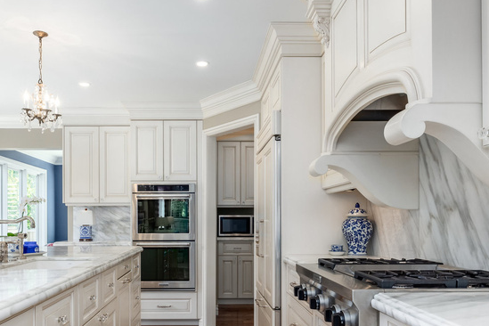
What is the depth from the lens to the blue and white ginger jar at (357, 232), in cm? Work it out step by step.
Edge pixels: (353, 208), (365, 255)
True size across the view: about 30.7 cm
Size in pixels = sqrt((365 - 353)^2 + (255 - 208)^2) = 49 px
Focal length: about 420 px
Depth = focal length * true size / size in pixels = 420 * 30.7 / 49 = 263.1 cm
